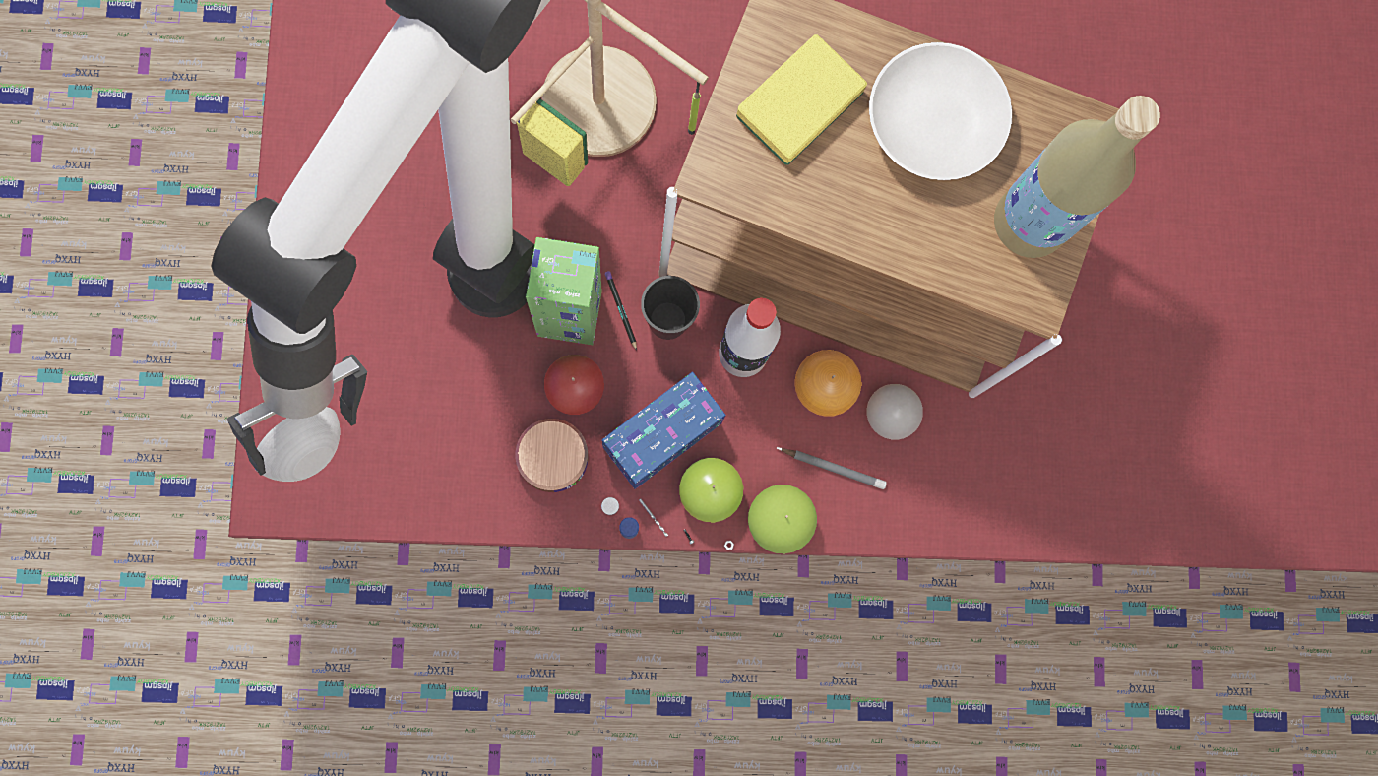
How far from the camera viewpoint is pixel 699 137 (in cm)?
139.8

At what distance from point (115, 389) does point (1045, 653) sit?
1665mm

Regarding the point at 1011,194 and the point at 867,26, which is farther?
the point at 867,26

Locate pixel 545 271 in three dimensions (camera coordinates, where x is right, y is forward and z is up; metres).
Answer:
(-0.153, 1.496, 0.125)

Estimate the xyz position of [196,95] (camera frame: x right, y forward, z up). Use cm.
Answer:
(-88.1, 250.4, 52.4)

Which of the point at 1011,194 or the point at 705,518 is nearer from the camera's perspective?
the point at 1011,194

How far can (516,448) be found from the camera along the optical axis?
5.395 ft

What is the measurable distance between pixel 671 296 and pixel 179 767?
1269 mm

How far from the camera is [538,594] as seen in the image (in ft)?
7.835

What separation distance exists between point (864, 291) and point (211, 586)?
1.365 metres

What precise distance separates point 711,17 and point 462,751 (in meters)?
1.283

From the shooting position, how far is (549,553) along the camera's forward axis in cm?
240.0

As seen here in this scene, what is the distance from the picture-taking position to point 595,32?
152.4 cm

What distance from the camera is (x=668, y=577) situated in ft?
7.884

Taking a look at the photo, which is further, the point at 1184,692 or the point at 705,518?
the point at 1184,692

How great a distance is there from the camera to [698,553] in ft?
7.913

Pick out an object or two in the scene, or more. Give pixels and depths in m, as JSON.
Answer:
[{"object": "box", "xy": [663, 430], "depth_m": 1.611}, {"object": "cylinder", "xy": [629, 528], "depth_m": 1.628}]

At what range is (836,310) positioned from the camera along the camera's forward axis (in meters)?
1.713
